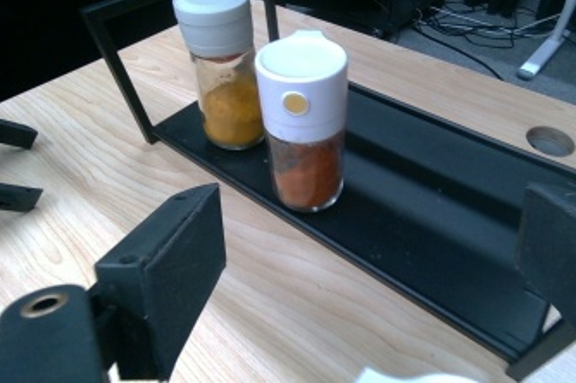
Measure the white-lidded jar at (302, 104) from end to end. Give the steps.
Physical size ≈ 13.5 cm
Opposite edges: (298, 31), (310, 210)
Apparent size = sqrt((310 - 298)^2 + (210 - 31)^2) = 179 px
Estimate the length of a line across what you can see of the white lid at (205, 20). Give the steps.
Physical size ≈ 5.3 cm
Opposite edges: (180, 26), (250, 12)
Apparent size = sqrt((250 - 180)^2 + (26 - 12)^2) = 71 px
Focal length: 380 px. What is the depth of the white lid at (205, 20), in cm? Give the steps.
Depth = focal length * physical size / apparent size = 380 * 5.3 / 71 = 28.4 cm
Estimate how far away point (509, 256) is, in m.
0.29
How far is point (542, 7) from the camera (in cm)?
187.6
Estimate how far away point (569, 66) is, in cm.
170.3
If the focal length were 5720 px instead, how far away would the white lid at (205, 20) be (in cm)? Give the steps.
Depth = focal length * physical size / apparent size = 5720 * 5.3 / 71 = 427.0 cm
